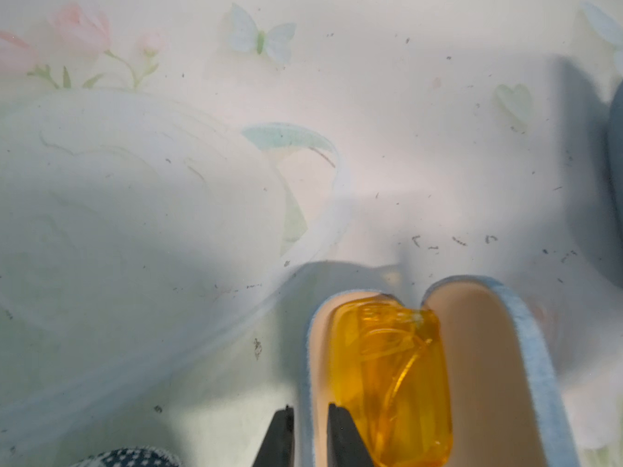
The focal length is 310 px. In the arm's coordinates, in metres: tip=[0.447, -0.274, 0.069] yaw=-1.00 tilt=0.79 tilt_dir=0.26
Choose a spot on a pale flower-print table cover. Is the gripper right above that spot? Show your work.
Pale flower-print table cover: at (436, 62)
Where the gripper would land: (277, 381)
Error right in the image ≈ 0.110 m
Error up in the image ≈ 0.194 m
Image right, in the arm's axes = (cos(yaw), sin(yaw)) = (cos(-1.00), sin(-1.00)) = (0.540, -0.841)
Image up, in the arm's axes = (-sin(yaw), cos(yaw)) = (0.841, 0.540)
Move = error right * image right + error up * image up = 0.110 * (0.540, -0.841) + 0.194 * (0.841, 0.540) = (0.223, 0.012) m
Target = tip + move = (0.447, -0.274) + (0.223, 0.012) = (0.670, -0.262) m
Distance to move = sqrt(0.223^2 + 0.012^2) = 0.223 m
Lined up (within 0.02 m)? 0.223 >= 0.02, so no
